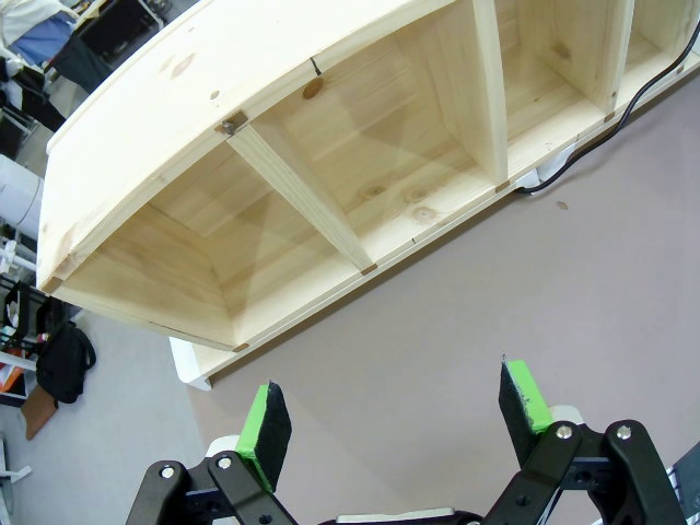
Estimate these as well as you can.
Compared with the spot at (84, 137), the spot at (372, 407) is farther from the lens by 17 centimeters.
Measured point to point, the spot at (84, 137) and the spot at (342, 36) are 26 centimeters apart.
By my estimate, the spot at (370, 225) is 47 centimeters from the camera.
The vector from the spot at (372, 407) to the spot at (657, 382) has a length of 35 centimeters.
The segment joining the spot at (259, 45) and the spot at (83, 317) has a length of 252 centimeters.
The camera is separated from the spot at (342, 36) by 21 centimeters.
In this image, the depth of the spot at (83, 317) is roughly 211 centimeters.
